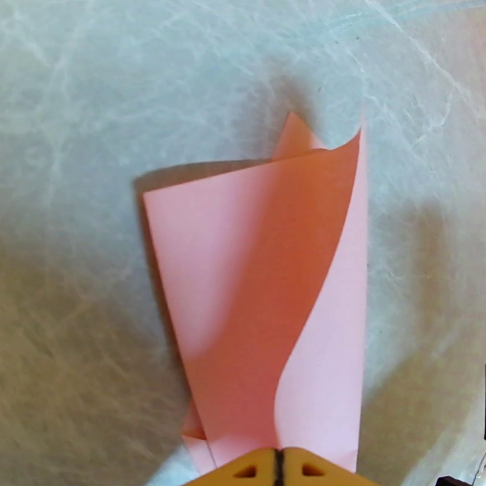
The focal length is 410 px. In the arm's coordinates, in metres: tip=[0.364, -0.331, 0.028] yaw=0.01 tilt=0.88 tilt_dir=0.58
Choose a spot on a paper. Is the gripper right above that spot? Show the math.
Paper: pixel (256, 295)
Going straight down, the gripper lands at: (210, 428)
Gap right in the picture ≈ 0.015 m
Gap up in the picture ≈ 0.035 m
Picture right, in the arm's axes = (cos(yaw), sin(yaw)) = (cos(0.01), sin(0.01)) = (1.000, 0.010)
Picture up, in the arm's axes = (-sin(yaw), cos(yaw)) = (-0.010, 1.000)
Move = gap right × picture right + gap up × picture up = 0.015 × (1.000, 0.010) + 0.035 × (-0.010, 1.000) = (0.015, 0.035) m
New position = tip + move = (0.364, -0.331) + (0.015, 0.035) = (0.379, -0.296) m
Distance to move = √(0.015² + 0.035²) = 0.038 m
Lined up (within 0.02 m)? 0.038 ≥ 0.02, so no
